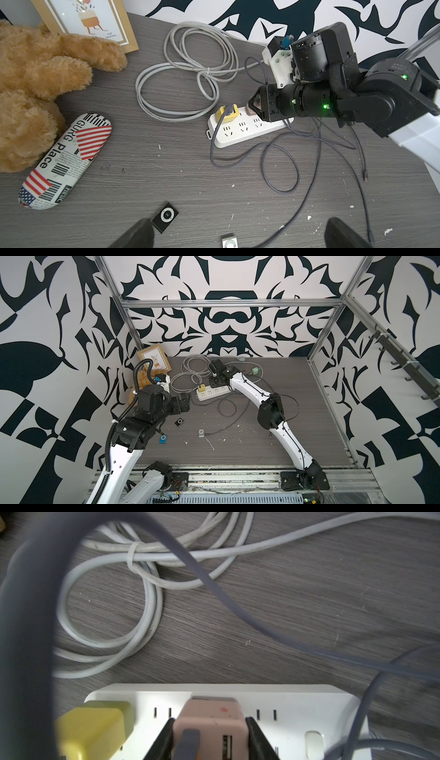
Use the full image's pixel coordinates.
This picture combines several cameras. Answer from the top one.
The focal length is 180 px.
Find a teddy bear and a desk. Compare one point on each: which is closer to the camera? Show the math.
Teddy bear: at (28, 70), depth ≈ 27.8 cm
Desk: at (169, 173), depth ≈ 36.6 cm
Depths: 27.8 < 36.6
Closer: teddy bear
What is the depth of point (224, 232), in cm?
35.3
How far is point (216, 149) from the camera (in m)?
0.419
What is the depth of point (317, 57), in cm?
23.2
